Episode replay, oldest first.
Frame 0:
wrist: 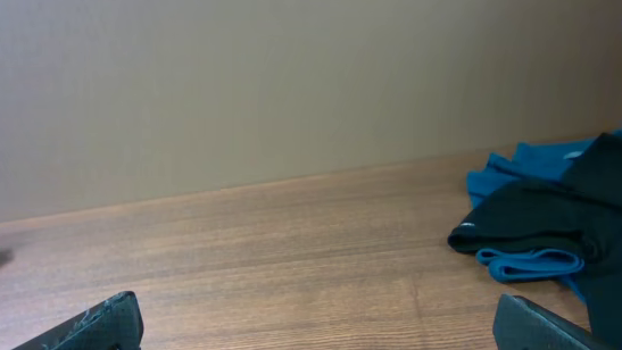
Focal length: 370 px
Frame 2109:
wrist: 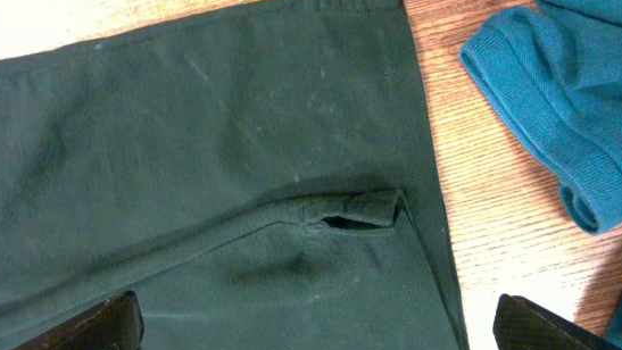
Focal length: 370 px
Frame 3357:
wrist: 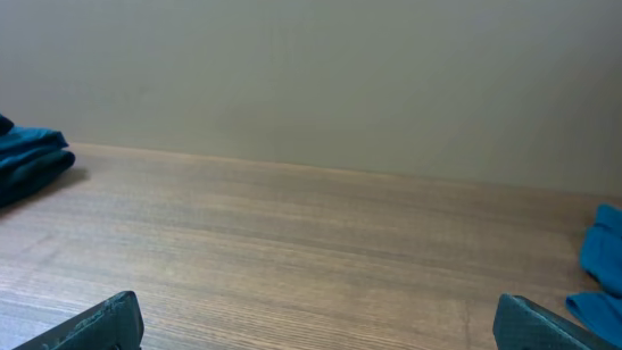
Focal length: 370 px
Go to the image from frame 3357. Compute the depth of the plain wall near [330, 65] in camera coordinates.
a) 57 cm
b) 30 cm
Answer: a
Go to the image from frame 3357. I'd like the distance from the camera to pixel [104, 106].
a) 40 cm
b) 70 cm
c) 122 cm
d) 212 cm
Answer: b
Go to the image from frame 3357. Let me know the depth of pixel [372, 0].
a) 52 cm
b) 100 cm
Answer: a
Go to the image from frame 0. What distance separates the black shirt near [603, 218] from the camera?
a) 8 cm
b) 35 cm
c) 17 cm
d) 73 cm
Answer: b
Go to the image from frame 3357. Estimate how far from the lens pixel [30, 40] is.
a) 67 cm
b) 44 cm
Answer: a
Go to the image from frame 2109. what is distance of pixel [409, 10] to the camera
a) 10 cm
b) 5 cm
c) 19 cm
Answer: c
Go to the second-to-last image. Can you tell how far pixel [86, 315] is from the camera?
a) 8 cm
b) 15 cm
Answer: a
